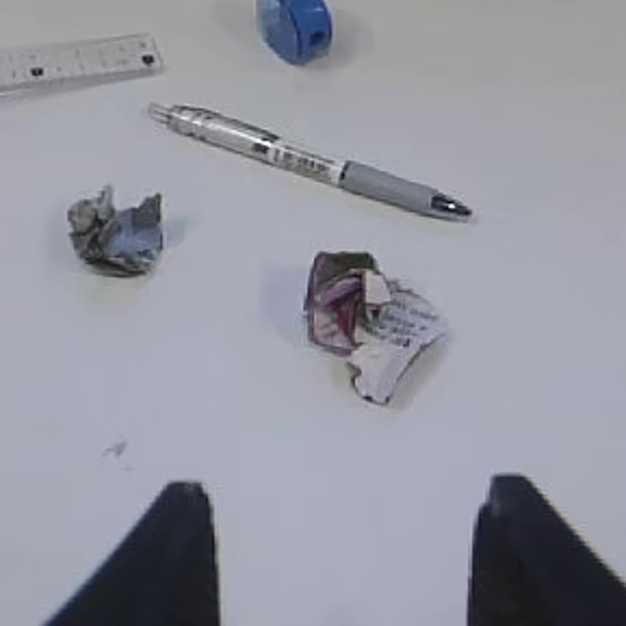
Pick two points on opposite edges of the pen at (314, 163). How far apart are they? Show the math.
Physical size ≈ 15.1 cm
Endpoints: (151, 107), (468, 216)
Size in the image = sqrt((468 - 151)^2 + (216 - 107)^2) = 335 px
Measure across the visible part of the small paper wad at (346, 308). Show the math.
Physical size ≈ 4.8 cm
Endpoints: (310, 278), (411, 363)
Size in the image = sqrt((411 - 310)^2 + (363 - 278)^2) = 132 px
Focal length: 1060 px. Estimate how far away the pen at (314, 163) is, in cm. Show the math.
Depth = focal length * physical size / size in the image = 1060 * 15.1 / 335 = 47.8 cm
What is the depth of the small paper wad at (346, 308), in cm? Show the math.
Depth = focal length * physical size / size in the image = 1060 * 4.8 / 132 = 38.5 cm
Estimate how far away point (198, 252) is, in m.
0.427
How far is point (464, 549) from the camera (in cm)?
35.0
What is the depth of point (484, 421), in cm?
37.9
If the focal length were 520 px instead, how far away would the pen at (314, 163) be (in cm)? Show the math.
Depth = focal length * physical size / size in the image = 520 * 15.1 / 335 = 23.4 cm
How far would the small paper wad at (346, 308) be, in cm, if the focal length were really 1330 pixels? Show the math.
Depth = focal length * physical size / size in the image = 1330 * 4.8 / 132 = 48.4 cm
